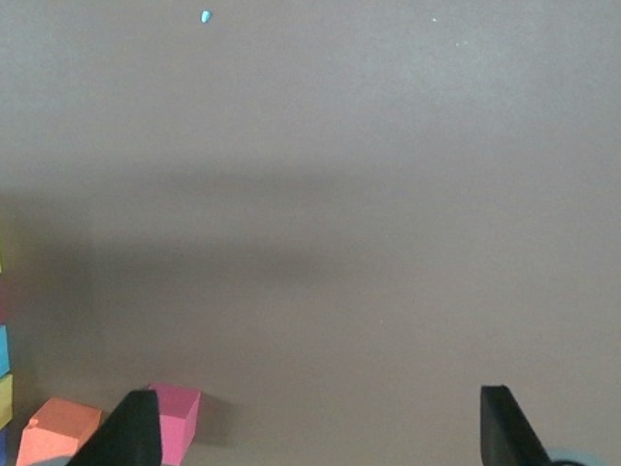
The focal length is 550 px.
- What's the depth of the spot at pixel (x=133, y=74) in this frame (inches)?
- ~23.7in
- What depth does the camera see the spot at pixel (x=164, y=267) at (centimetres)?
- ~65.0cm
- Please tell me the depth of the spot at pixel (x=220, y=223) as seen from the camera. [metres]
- ~0.632m
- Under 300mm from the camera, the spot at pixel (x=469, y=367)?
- No
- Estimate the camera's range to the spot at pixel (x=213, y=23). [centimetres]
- ~58.1cm
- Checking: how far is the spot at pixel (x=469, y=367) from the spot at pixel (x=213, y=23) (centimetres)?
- ~48.8cm
